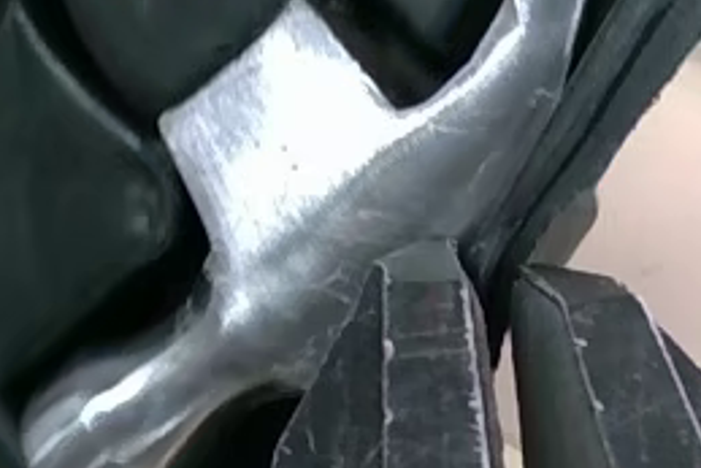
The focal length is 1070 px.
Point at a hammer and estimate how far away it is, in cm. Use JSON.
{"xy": [312, 179], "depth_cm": 11.3}
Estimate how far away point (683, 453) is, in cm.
6.9
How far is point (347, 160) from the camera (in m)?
0.111
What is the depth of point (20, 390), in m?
0.148
